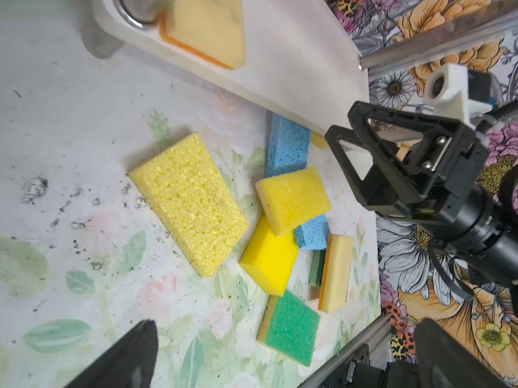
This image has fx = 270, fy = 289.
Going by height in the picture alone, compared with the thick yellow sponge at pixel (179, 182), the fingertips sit lower.
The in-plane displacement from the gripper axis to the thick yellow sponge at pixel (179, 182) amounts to 10.3 centimetres left and 2.3 centimetres down.
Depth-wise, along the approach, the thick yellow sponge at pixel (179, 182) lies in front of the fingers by 16.3 centimetres.
